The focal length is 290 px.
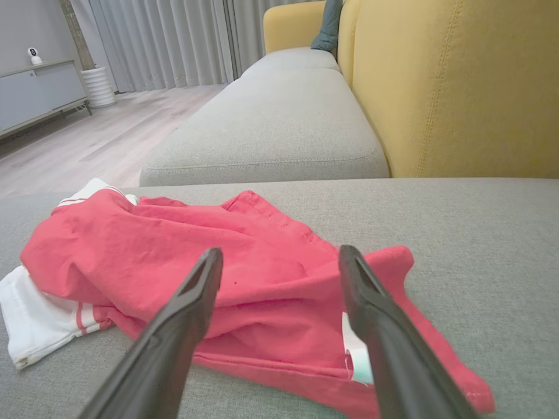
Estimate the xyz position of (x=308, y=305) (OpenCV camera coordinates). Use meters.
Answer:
(0.019, 0.064, 0.188)

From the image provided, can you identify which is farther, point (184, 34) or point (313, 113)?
point (184, 34)

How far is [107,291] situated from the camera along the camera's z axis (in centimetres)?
19.9

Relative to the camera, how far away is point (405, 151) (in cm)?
56.4

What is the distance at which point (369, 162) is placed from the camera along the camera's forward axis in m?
0.597

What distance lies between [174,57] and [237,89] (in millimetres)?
2994

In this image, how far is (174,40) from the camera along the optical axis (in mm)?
3469

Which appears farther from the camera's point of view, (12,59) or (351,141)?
(12,59)

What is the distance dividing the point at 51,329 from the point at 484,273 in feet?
1.183

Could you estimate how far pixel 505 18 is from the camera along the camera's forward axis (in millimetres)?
389

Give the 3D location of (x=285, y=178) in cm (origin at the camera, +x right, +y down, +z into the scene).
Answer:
(1.1, -6.2, 59.9)

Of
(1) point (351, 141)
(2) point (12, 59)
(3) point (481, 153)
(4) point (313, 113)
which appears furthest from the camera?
(2) point (12, 59)

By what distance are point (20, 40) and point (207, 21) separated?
1795 millimetres

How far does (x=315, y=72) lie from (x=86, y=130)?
2.036 meters

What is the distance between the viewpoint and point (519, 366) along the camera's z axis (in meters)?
0.172

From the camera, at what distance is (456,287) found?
0.228 meters

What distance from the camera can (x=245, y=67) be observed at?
139.93 inches

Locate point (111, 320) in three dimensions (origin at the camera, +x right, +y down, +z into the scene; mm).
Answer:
(-133, 88, 217)

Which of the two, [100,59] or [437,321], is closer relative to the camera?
[437,321]

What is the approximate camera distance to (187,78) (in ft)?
12.033

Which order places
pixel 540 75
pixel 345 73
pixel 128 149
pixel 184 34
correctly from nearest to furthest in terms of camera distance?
pixel 540 75
pixel 345 73
pixel 128 149
pixel 184 34

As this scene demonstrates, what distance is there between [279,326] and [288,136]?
528mm

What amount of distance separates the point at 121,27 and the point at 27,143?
202.8 cm
